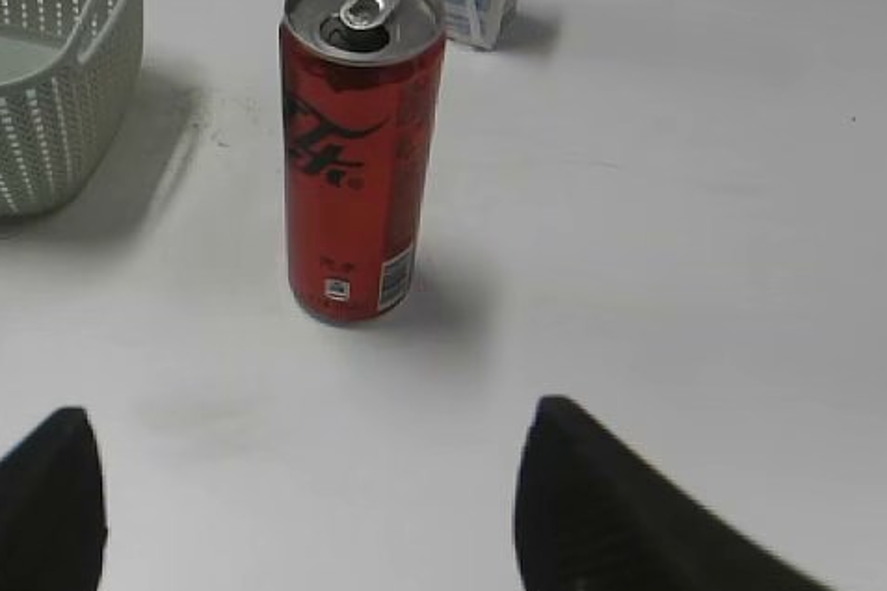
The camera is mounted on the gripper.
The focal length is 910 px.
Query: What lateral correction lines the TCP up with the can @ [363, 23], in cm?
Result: Right: 1.9 cm.
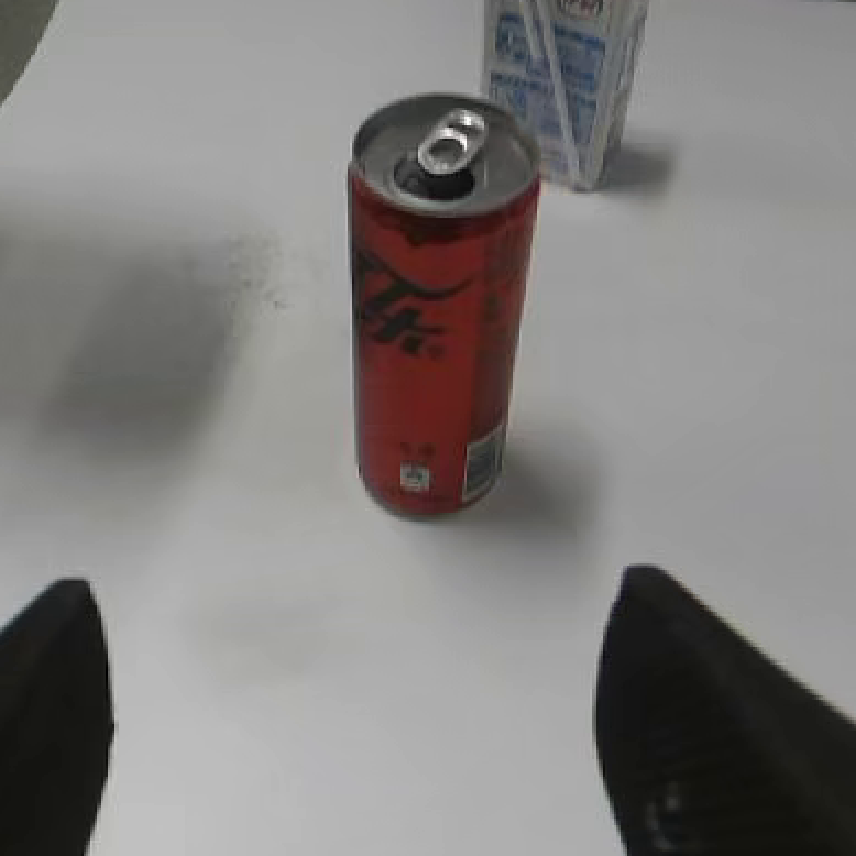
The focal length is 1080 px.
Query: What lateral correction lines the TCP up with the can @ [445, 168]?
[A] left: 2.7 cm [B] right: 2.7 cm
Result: [B]
